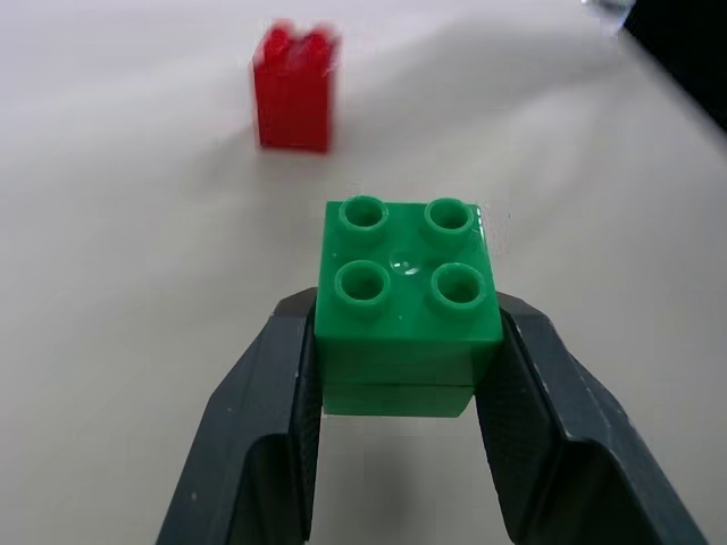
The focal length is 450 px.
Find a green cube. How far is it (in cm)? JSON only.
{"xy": [407, 302], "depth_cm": 7.5}
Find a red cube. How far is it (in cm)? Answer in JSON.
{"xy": [295, 86], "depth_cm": 18.4}
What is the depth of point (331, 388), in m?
0.088
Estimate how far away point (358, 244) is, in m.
0.082
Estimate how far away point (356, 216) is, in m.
0.087
